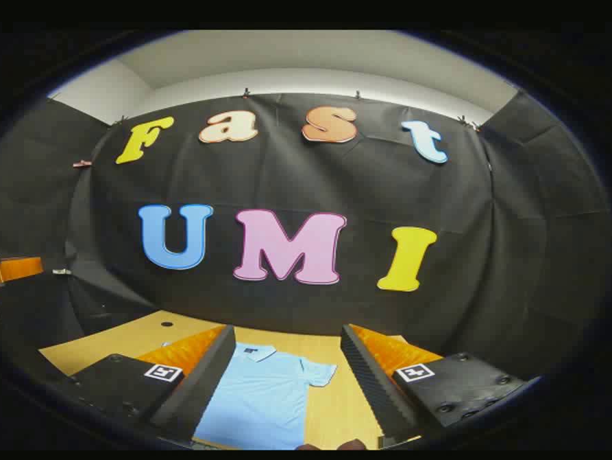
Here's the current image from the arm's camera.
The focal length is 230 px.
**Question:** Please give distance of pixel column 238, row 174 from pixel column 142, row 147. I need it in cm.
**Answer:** 54.9

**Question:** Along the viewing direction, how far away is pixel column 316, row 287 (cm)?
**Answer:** 79.6

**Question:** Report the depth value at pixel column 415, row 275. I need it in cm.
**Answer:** 78.2

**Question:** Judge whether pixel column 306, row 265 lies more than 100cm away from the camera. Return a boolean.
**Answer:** false

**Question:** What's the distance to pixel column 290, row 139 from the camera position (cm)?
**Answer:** 77.8

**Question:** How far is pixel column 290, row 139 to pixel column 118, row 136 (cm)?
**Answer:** 93.8

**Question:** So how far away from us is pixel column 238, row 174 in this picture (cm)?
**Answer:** 77.5

